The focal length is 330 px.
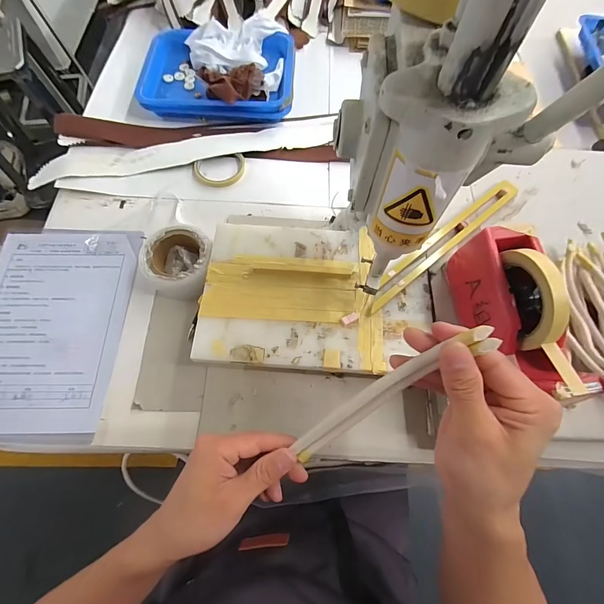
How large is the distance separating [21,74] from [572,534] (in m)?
2.136

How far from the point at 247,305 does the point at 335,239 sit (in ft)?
0.509

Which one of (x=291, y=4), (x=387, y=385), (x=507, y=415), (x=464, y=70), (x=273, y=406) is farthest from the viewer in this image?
(x=291, y=4)

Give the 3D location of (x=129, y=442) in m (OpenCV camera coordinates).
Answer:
(-0.216, 0.175, 0.414)

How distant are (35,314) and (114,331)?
0.377 feet

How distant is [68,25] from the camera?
1.485m

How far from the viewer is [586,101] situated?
20.3 centimetres

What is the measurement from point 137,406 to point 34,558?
1152 millimetres

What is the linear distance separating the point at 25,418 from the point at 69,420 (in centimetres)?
5.7

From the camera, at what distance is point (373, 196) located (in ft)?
0.885

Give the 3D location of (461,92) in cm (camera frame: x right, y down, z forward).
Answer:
(8.6, -11.3, 17.8)

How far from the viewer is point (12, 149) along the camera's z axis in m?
1.367

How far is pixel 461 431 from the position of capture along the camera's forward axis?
0.216 meters

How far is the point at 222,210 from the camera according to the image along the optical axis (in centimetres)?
55.4

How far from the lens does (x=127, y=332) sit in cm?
47.1

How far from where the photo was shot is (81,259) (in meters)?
0.510

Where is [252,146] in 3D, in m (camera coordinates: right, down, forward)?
(-0.089, -0.278, 0.592)

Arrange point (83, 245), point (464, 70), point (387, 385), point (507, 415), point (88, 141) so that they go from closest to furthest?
point (464, 70), point (507, 415), point (387, 385), point (83, 245), point (88, 141)

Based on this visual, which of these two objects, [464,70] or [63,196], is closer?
[464,70]

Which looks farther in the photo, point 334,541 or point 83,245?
point 83,245

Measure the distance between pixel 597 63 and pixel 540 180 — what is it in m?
0.371

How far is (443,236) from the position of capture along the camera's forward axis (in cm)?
46.9

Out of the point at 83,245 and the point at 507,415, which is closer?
the point at 507,415
